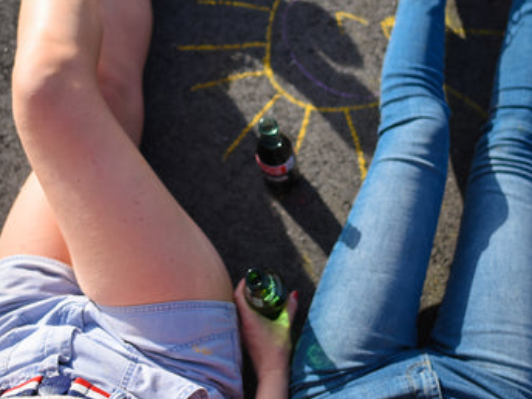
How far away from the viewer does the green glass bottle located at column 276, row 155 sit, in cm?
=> 115.8 centimeters
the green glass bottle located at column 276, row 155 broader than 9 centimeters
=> Nope
